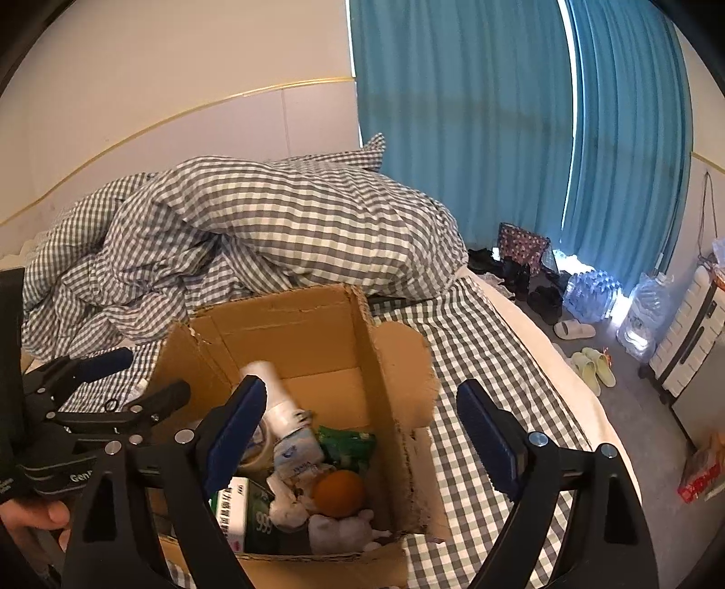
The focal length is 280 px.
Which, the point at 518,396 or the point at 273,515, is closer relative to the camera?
the point at 273,515

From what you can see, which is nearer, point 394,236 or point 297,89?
point 394,236

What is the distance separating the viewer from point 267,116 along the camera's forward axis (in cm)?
100.9

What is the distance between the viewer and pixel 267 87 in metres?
0.926

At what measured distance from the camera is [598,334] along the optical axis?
1.158 metres

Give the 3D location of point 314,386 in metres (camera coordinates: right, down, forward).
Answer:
(-0.071, 0.121, 0.394)

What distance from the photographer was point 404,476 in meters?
0.154

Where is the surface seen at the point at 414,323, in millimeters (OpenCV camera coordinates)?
(87, 32, 462)

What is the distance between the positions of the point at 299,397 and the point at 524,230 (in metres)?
1.974

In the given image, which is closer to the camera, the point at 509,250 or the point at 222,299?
the point at 222,299

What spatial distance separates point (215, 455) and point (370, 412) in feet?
0.943

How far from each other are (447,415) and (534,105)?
190.5 cm

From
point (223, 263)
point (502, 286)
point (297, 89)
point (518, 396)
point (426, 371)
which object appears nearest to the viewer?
point (426, 371)

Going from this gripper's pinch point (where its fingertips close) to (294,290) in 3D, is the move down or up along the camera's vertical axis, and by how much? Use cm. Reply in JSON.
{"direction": "up", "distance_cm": 5.3}

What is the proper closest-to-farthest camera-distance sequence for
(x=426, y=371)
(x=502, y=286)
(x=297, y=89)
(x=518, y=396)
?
(x=426, y=371), (x=518, y=396), (x=297, y=89), (x=502, y=286)

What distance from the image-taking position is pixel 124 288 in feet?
1.514

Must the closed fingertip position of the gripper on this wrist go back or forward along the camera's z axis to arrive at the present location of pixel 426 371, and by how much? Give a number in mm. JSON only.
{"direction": "forward", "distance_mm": 76}

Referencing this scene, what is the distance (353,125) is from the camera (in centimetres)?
111.7

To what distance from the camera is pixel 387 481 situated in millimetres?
256

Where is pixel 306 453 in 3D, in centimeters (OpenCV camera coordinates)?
(-5.5, 14.8, 24.6)

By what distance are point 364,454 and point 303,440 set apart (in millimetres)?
76

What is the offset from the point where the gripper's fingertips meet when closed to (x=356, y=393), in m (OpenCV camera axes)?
(-0.009, 0.089, 0.248)

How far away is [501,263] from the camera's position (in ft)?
5.270

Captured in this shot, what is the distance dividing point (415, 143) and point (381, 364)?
4.553 feet

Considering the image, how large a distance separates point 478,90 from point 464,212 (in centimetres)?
77.9

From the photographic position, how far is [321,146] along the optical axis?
114.7cm

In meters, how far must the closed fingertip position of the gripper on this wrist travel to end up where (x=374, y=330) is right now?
0.128
